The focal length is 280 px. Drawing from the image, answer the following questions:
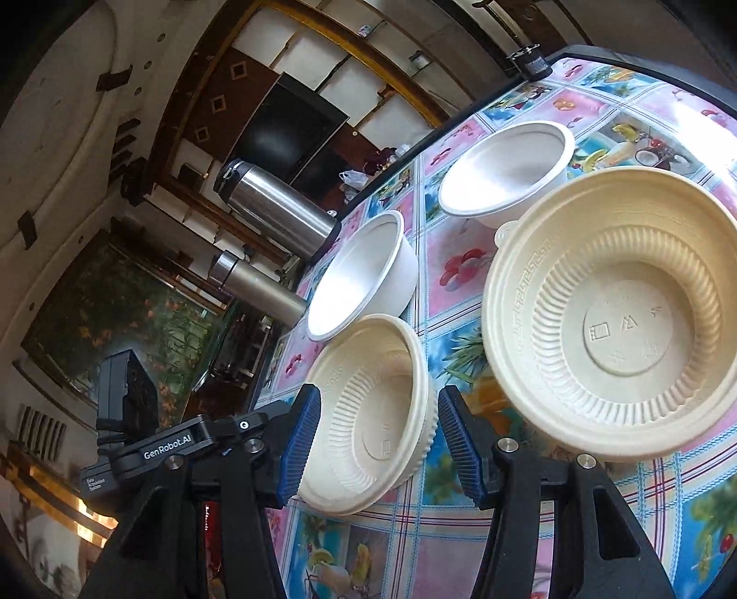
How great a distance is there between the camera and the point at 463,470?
79 millimetres

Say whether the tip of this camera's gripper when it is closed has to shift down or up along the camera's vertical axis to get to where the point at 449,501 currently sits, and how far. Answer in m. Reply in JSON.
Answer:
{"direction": "down", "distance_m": 0.071}

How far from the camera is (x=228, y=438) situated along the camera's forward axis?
0.465 ft

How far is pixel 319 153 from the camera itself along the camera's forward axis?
214.2cm

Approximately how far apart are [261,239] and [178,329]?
4.765 feet

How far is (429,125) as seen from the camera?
1.896 meters

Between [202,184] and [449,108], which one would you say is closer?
[449,108]

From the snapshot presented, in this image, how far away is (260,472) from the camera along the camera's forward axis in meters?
0.068

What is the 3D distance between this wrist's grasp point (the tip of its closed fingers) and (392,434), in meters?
0.085

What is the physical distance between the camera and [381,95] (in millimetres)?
1714

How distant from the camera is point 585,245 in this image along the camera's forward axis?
0.131 metres

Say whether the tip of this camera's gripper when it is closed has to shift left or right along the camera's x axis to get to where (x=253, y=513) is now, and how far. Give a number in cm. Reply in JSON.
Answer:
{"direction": "left", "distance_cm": 3.0}

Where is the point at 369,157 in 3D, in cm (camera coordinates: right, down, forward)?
(-5.4, -133.7, 212.7)

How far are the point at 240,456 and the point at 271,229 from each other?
1.947ft

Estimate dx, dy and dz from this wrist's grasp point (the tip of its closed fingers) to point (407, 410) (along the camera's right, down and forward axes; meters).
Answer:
(0.022, 0.032, 0.069)

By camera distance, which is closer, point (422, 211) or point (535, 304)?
point (535, 304)

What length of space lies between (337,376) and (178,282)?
365.3cm

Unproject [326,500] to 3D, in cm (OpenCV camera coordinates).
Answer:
(-3.1, 11.5, 14.9)

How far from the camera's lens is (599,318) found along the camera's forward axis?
120mm

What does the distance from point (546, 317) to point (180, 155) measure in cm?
334.0

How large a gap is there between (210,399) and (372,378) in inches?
90.78

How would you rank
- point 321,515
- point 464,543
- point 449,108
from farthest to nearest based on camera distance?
point 449,108 > point 321,515 > point 464,543

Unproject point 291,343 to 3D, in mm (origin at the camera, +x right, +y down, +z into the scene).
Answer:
(-146, 46, 473)

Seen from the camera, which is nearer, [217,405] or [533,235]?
[533,235]

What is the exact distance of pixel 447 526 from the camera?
0.412 feet

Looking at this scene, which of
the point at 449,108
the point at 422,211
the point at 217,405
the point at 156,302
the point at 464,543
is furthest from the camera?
the point at 156,302

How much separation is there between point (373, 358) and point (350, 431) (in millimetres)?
70
